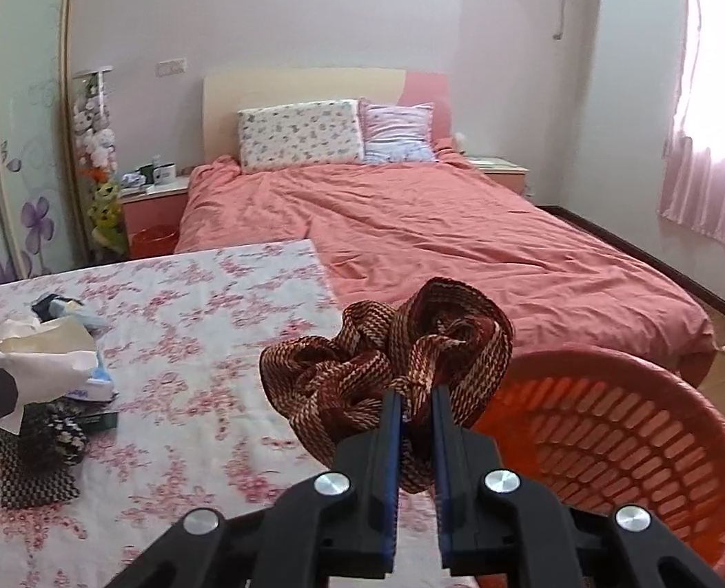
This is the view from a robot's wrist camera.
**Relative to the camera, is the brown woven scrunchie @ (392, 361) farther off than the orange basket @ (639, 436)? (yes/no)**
No

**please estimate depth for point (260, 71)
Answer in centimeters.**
210.2

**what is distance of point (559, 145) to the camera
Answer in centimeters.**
286.9

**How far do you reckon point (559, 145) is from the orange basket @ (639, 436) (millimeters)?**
3086

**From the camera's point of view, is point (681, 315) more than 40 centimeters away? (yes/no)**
Yes

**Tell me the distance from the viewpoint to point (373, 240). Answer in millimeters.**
1293

